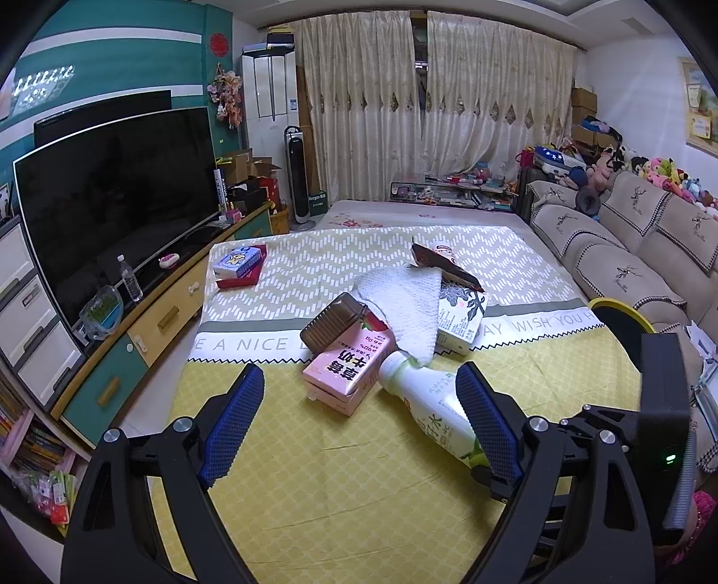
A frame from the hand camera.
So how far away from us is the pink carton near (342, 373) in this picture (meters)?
The pink carton near (342, 373) sits about 0.227 meters away.
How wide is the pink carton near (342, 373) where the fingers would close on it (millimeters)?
Approximately 55 millimeters.
